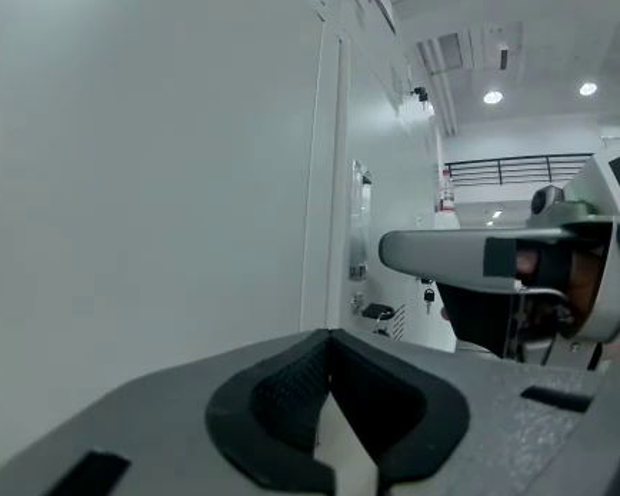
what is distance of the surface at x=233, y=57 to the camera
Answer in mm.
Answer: roughly 87 millimeters
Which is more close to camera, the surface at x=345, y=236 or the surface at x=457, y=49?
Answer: the surface at x=345, y=236
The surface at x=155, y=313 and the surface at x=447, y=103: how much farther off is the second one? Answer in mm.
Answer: roughly 4140 millimeters
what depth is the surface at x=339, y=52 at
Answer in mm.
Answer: roughly 172 millimeters
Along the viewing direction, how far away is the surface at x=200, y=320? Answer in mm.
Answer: roughly 90 millimeters
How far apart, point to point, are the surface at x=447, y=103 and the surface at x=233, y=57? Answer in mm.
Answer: roughly 6543 millimeters
